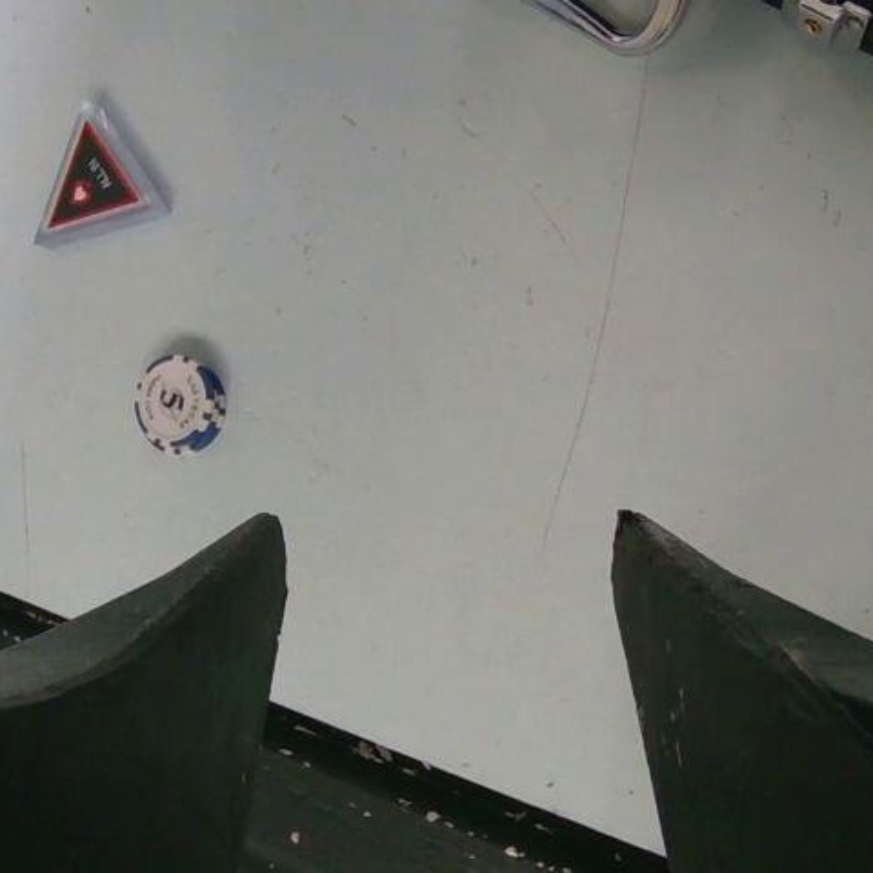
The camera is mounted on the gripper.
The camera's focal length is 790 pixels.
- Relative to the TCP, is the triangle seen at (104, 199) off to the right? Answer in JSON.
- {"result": false}
